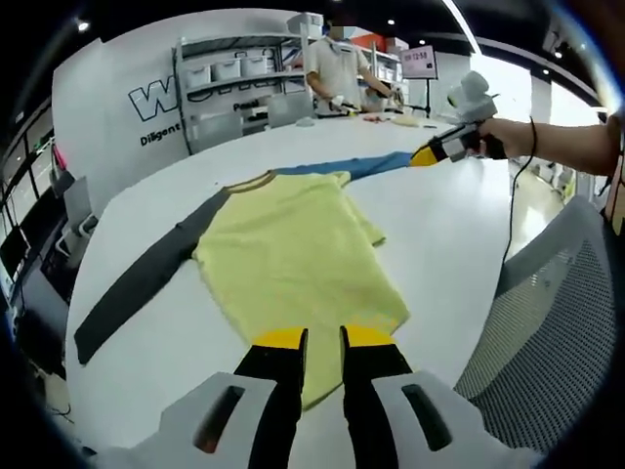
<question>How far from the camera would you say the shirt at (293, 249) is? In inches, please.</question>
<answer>10.3 in</answer>
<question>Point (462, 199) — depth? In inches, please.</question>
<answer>13.5 in</answer>
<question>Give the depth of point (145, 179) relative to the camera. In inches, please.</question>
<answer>27.6 in</answer>
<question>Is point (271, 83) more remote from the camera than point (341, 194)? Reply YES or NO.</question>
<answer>YES</answer>
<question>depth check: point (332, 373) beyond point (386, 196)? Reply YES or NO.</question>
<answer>NO</answer>
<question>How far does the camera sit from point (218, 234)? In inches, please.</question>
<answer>11.6 in</answer>
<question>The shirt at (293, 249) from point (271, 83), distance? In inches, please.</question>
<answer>122.3 in</answer>
